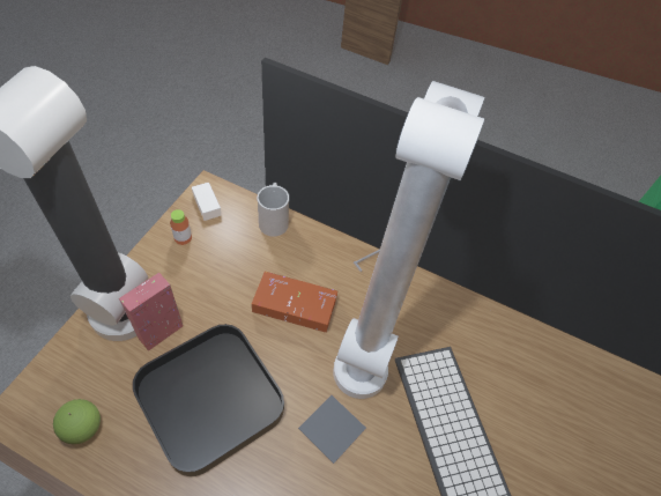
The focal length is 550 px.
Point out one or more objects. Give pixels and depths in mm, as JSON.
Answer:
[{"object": "tile", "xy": [332, 429], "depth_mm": 1091}, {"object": "keyboard", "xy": [457, 444], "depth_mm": 1079}, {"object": "mug", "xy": [273, 217], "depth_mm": 1296}, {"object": "box", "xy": [295, 301], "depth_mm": 1211}]

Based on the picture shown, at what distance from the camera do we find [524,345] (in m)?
1.236

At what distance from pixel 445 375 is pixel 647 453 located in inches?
16.97

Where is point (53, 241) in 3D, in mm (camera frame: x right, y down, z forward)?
(-1164, -29, 2282)

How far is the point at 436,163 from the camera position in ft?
2.398

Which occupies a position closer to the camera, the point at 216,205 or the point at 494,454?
the point at 494,454

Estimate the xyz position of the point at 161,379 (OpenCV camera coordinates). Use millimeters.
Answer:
(-350, 273, 1122)

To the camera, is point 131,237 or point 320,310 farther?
point 131,237

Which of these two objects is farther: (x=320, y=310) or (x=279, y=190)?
(x=279, y=190)

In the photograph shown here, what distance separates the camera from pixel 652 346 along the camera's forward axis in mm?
1646

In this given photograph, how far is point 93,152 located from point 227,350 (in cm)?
181.2

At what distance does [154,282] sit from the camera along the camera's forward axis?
3.452 ft

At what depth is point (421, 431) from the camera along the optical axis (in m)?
1.092

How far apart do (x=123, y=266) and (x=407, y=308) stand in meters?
0.629

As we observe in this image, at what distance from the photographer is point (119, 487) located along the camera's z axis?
1.002 meters

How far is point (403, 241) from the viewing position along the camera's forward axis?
2.742 feet

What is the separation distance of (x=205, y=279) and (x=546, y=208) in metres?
0.900

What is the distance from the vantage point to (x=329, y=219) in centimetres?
193.0
